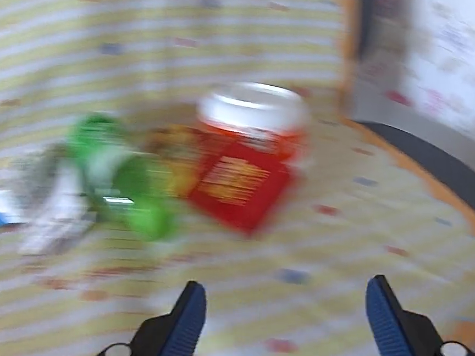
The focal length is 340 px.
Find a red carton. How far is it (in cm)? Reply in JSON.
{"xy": [241, 184], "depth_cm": 29.9}
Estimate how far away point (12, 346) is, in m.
0.170
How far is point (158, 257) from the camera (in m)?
0.253
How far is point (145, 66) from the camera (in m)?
0.371
